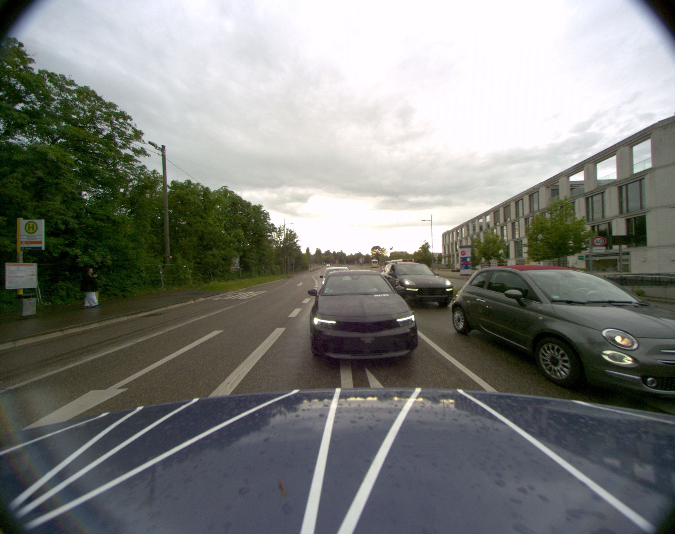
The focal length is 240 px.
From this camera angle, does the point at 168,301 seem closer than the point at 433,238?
Yes

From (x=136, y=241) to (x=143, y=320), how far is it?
10036 mm

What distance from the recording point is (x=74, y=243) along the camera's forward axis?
12.1 m

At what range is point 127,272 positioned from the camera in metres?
14.7

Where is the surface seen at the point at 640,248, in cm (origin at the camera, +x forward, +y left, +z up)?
(2531, -3224, 225)

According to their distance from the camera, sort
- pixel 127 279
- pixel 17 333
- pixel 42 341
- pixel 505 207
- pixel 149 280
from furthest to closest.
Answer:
pixel 505 207 > pixel 149 280 > pixel 127 279 > pixel 17 333 > pixel 42 341

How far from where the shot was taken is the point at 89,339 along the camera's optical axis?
645 cm

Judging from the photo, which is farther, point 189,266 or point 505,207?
point 505,207

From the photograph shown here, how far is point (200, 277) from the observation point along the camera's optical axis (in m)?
22.7

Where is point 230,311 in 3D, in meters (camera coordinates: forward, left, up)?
(9.98, 4.55, -1.78)

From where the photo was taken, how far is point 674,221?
23010mm

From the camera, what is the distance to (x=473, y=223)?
68124 mm

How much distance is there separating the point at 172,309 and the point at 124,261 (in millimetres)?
6692

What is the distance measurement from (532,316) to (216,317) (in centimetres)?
937

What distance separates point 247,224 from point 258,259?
584 centimetres

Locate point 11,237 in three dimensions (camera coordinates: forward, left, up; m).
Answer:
(8.97, 12.38, 1.20)

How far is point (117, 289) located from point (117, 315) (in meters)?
6.64

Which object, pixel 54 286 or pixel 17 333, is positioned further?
pixel 54 286

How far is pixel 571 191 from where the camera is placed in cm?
3742

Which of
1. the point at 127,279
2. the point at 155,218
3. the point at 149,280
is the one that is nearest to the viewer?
the point at 127,279

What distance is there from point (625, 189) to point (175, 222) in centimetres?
4800

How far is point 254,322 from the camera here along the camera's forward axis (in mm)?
7642

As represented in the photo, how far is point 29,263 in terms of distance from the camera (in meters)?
9.40
